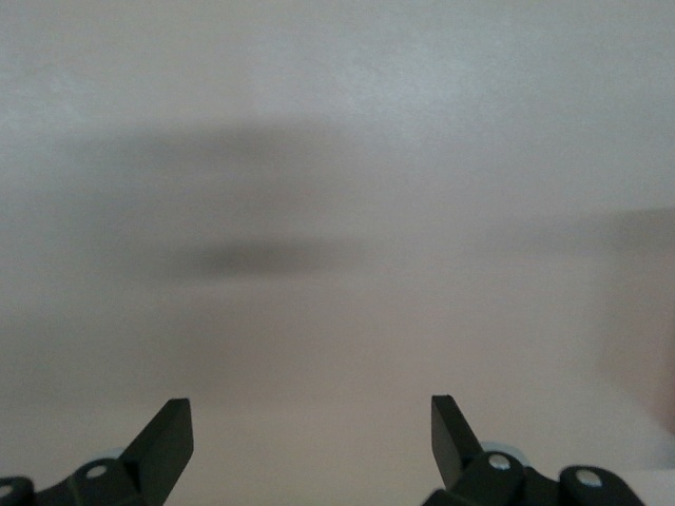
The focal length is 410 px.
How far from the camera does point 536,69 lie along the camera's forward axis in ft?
1.138

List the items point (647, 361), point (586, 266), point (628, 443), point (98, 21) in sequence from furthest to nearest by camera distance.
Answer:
point (628, 443) → point (647, 361) → point (586, 266) → point (98, 21)

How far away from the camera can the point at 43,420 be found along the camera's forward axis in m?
0.453

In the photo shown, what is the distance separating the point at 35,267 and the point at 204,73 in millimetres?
253

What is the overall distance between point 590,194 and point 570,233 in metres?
0.040

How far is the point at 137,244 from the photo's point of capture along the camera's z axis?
1.282ft

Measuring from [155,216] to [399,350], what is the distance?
27.9 cm

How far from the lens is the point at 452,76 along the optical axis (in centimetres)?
34.8

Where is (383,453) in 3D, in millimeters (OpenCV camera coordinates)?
(51, 236, 481)

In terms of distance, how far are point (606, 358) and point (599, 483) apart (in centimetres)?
42.9

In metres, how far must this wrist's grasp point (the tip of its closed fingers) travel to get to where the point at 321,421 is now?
0.327

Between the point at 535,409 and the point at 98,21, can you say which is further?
the point at 535,409

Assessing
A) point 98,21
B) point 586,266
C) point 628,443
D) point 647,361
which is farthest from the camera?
point 628,443

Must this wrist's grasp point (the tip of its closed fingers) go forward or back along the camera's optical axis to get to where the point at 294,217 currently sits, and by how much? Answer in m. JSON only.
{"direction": "forward", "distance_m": 0.222}

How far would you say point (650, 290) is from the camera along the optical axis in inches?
16.49

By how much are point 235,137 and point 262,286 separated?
0.144 meters

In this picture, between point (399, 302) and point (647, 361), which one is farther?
point (647, 361)

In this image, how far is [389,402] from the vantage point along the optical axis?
17.99 inches

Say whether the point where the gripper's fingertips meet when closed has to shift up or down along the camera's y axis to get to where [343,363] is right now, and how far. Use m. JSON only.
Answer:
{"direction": "down", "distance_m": 0.057}

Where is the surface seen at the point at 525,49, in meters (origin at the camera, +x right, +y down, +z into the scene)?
(0.157, -0.174, 0.342)

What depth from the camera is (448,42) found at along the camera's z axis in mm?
339

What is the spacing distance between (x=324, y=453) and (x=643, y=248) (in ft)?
1.343

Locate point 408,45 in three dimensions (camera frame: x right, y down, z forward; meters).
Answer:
(0.057, -0.175, 0.339)

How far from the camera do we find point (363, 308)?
418 mm

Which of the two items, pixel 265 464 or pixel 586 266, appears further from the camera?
pixel 265 464

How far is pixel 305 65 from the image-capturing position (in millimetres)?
343

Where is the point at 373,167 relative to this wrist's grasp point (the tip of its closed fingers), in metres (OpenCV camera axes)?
(0.042, -0.139, 0.208)
